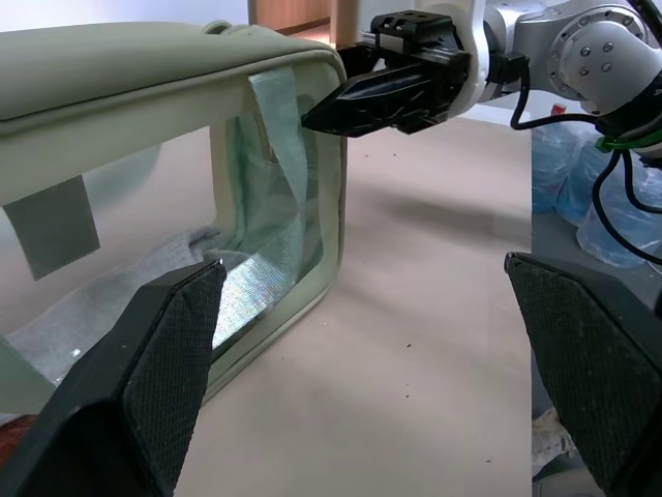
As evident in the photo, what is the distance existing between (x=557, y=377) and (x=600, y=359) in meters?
0.013

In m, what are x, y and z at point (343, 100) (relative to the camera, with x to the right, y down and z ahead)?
(0.006, -0.072, 0.201)

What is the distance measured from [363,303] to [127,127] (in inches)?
7.10

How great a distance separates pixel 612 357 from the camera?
0.065 meters

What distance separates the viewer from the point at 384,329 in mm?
254

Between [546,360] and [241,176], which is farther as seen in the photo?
[241,176]

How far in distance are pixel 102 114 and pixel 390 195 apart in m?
0.299

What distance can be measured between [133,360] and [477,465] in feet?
0.590

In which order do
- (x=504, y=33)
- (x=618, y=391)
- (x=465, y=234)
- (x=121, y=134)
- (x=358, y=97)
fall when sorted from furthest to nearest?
(x=465, y=234) → (x=504, y=33) → (x=358, y=97) → (x=121, y=134) → (x=618, y=391)

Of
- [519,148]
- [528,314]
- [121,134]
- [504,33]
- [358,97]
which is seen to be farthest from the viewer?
[519,148]

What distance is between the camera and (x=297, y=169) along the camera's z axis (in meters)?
0.211

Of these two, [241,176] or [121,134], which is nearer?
[121,134]

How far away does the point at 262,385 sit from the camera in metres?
0.217

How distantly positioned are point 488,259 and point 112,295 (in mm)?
270

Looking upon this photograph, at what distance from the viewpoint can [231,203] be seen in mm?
267

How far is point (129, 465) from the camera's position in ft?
0.199

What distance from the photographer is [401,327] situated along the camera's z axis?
0.257 m

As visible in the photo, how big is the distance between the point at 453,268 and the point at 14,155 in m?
0.270

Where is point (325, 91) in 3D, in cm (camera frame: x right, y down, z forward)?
(-0.3, -7.8, 20.5)

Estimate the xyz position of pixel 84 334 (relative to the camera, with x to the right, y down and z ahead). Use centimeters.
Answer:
(-13.9, 4.9, 22.8)

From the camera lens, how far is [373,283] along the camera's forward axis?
0.291 metres

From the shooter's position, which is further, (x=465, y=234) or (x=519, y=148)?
(x=519, y=148)

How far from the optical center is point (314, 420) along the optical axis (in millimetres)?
202
